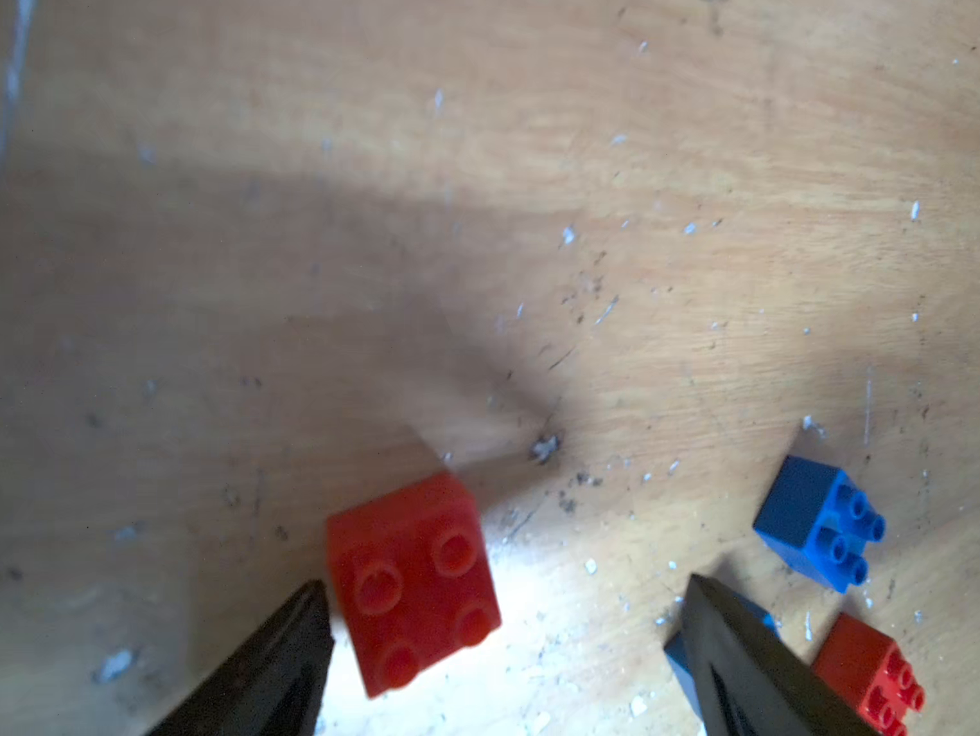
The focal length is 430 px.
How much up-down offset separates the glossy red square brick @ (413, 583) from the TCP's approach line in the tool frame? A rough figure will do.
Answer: Should be 1 centimetre up.
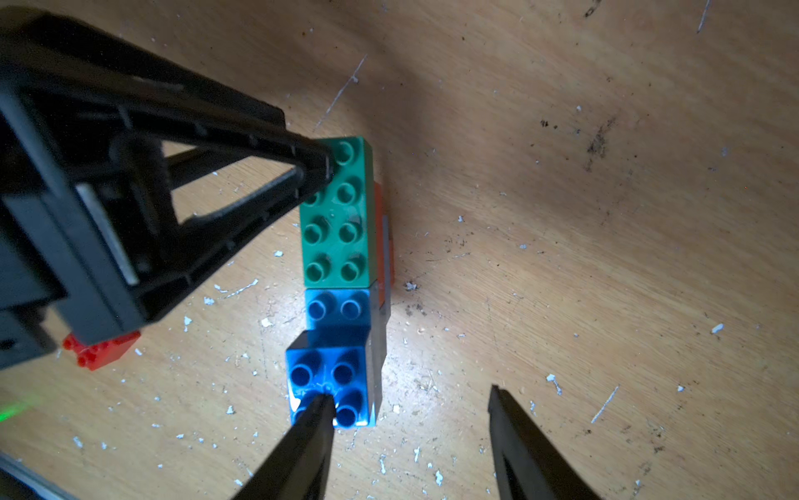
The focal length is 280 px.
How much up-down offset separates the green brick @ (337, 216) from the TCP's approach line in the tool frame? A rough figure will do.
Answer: Should be 4 centimetres up.
